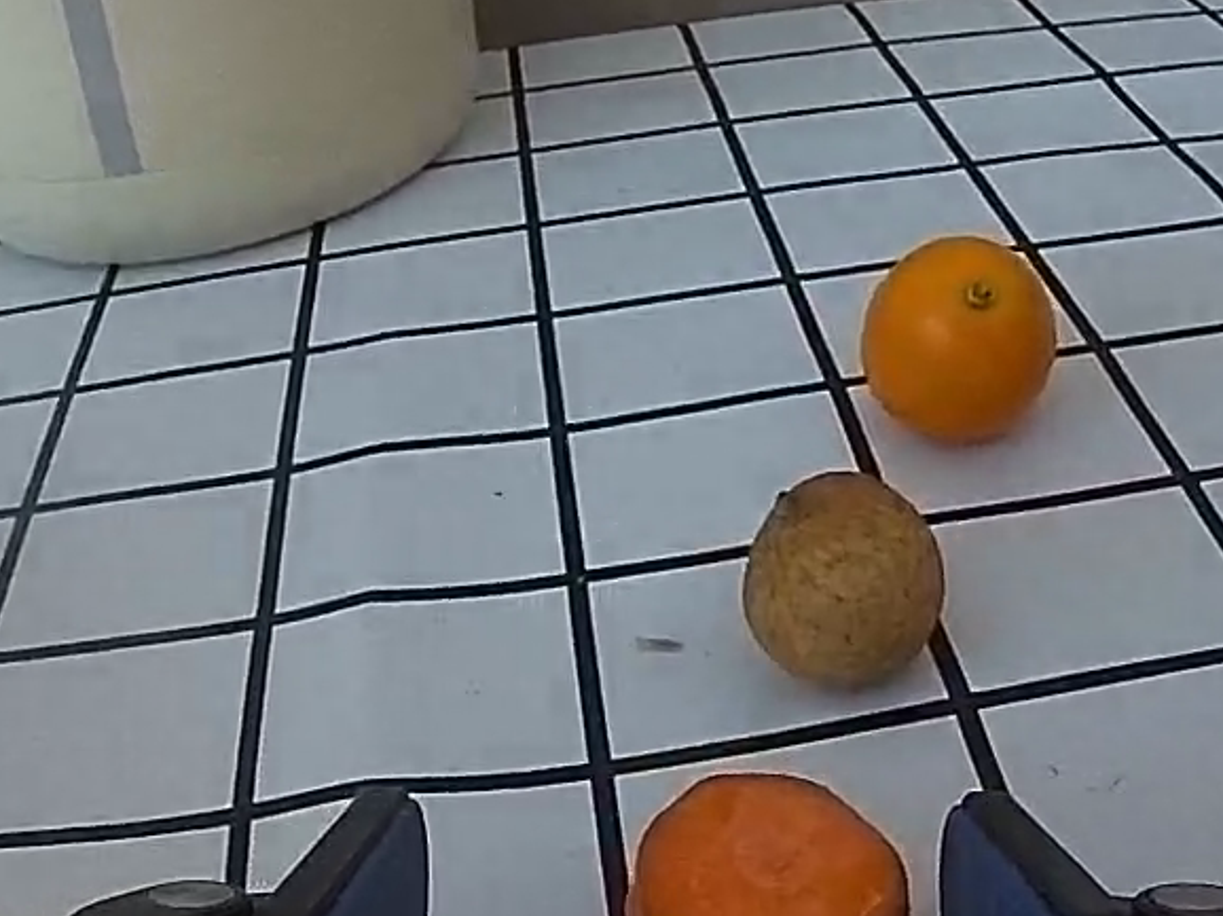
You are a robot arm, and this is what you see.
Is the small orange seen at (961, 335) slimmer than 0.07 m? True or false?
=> True.
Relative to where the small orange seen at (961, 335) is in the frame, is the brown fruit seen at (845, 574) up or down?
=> Down.
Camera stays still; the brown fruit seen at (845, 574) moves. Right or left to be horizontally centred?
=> Left.
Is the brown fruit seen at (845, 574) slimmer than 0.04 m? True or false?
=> True.
